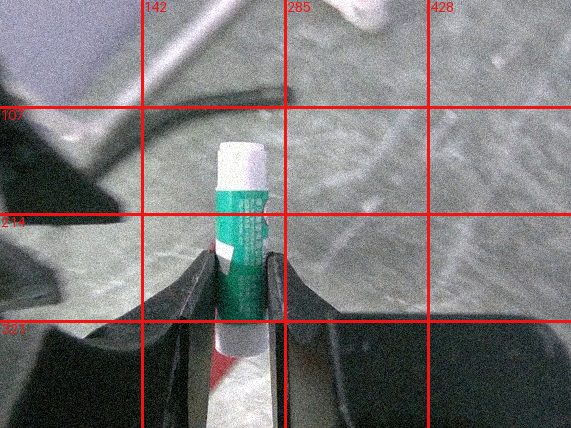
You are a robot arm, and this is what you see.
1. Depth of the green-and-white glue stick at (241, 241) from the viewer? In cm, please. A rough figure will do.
14
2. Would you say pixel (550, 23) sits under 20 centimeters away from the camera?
No
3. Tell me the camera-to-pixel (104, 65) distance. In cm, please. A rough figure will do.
62
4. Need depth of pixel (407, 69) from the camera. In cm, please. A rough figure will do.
43
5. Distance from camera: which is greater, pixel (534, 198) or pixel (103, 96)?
pixel (103, 96)
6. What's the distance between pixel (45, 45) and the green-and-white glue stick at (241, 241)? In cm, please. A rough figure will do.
61
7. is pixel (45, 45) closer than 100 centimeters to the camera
Yes
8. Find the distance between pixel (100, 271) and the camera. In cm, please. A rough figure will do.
49
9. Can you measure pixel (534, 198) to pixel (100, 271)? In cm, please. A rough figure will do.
48
